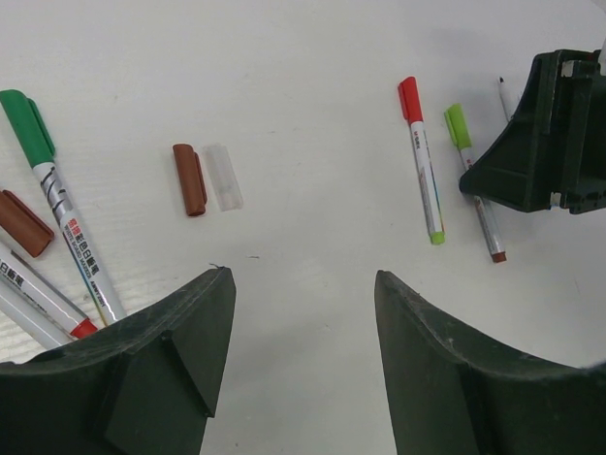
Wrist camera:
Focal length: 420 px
distance from the surface at column 205, row 102 to the surface at column 386, row 322 is roughly 20.4 centimetres
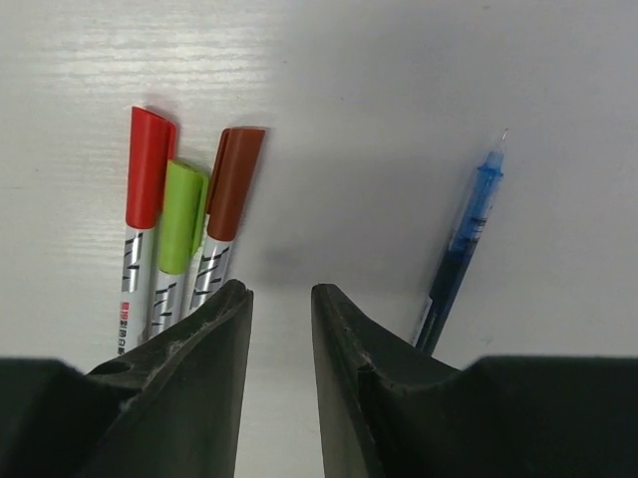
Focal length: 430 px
distance from the surface at column 405, row 148 to the surface at column 156, row 223 is roughly 9.4 centimetres
